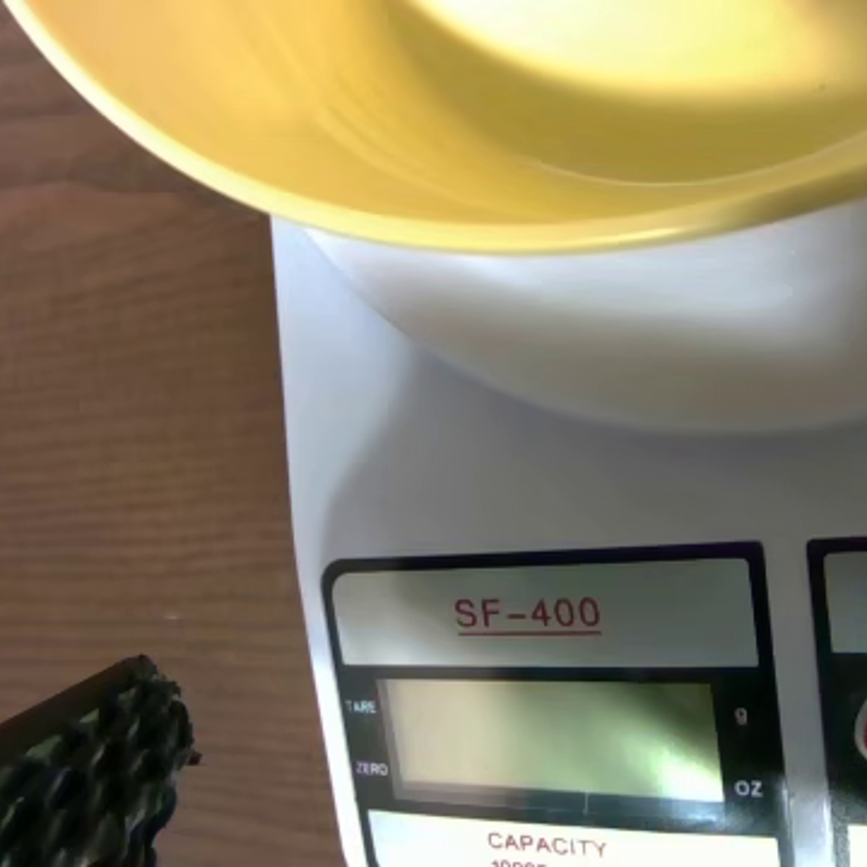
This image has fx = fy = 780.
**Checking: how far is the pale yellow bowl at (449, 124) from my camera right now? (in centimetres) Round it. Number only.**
10

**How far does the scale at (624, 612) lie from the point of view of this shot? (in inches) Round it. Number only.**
4

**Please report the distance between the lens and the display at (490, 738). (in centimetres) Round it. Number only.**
12

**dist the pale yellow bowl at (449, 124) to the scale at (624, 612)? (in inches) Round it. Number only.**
3

